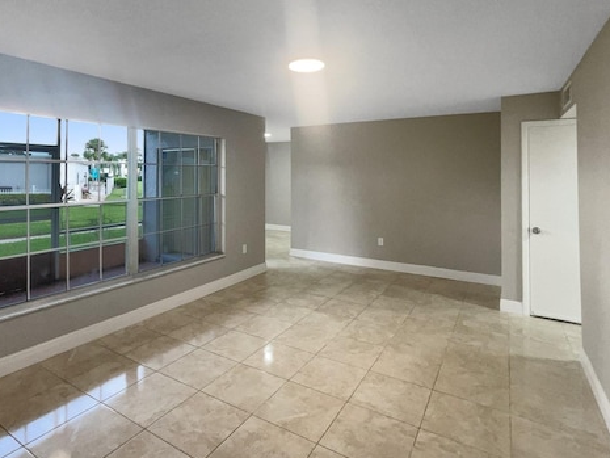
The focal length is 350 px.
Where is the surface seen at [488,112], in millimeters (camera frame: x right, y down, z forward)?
(2498, -1623, 4989)

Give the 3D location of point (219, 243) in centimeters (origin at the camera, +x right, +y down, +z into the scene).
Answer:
(-119, 19, 477)

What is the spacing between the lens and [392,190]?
5.78 meters

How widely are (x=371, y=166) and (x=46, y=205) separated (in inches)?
180

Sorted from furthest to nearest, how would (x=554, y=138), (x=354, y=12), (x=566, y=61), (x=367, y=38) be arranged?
(x=554, y=138)
(x=566, y=61)
(x=367, y=38)
(x=354, y=12)

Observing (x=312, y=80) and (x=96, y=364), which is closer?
(x=96, y=364)

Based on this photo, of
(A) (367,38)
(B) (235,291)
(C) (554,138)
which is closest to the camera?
(A) (367,38)

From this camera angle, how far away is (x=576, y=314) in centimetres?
387

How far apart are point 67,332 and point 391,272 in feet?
14.6

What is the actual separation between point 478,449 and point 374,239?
13.4 feet

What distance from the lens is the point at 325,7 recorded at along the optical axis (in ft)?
6.13

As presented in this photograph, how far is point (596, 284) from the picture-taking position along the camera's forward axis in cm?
251

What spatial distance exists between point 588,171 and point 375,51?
1706mm

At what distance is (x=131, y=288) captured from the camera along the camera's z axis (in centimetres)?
345

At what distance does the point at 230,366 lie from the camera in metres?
2.78

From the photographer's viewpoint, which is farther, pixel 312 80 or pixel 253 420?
pixel 312 80

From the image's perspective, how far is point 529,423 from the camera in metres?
2.30

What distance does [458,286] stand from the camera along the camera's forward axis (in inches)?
200

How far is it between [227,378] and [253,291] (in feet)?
6.63

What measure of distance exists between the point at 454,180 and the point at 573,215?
1.75 meters

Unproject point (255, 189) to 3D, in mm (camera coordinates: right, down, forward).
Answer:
(-774, -608, 5265)

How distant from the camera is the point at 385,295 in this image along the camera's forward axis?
462cm

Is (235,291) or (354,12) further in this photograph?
(235,291)
